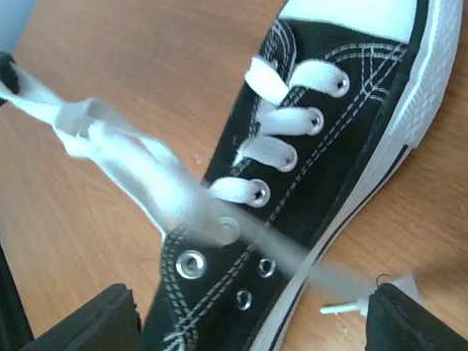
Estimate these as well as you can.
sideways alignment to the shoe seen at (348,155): right: 1.4 in
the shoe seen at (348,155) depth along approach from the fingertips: 2.5 in
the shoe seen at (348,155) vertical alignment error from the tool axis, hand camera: up: 0.4 in
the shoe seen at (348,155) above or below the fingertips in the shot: above
